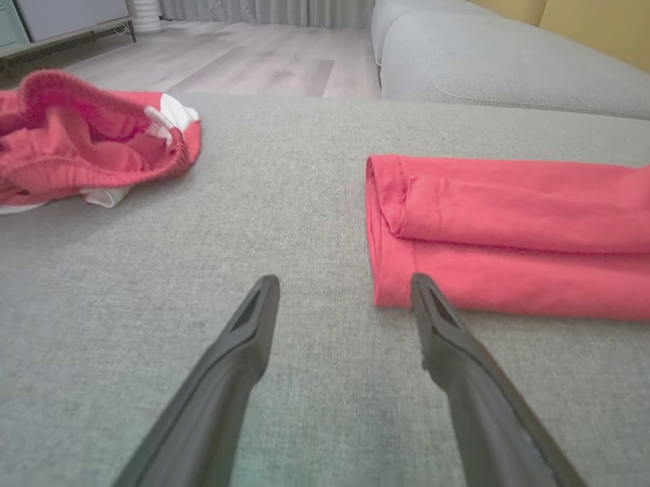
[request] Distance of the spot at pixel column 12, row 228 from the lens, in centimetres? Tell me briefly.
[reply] Roughly 19.2 cm from the viewpoint.
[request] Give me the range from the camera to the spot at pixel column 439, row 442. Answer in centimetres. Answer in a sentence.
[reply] The depth is 10.9 cm.
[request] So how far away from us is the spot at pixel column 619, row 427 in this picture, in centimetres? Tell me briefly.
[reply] Looks like 10.8 cm.
